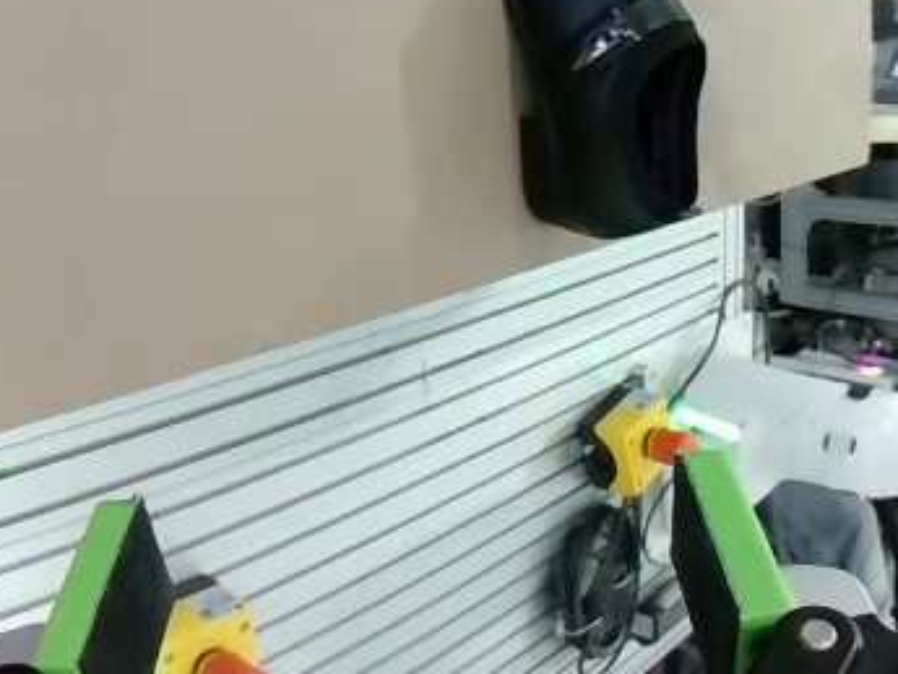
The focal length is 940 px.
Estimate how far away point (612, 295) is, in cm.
90.5
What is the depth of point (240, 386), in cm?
62.5
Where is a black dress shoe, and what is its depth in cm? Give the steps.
Pixel: (610, 45)
Edges: (515, 25), (683, 7)
Span in the image = √((683 - 515)² + (25 - 7)²) = 169 px
Physical span ≈ 10.1 cm
Distance = focal length · physical span / span in the image = 940 · 10.1 / 169 = 56.2 cm
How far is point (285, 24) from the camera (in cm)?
44.8
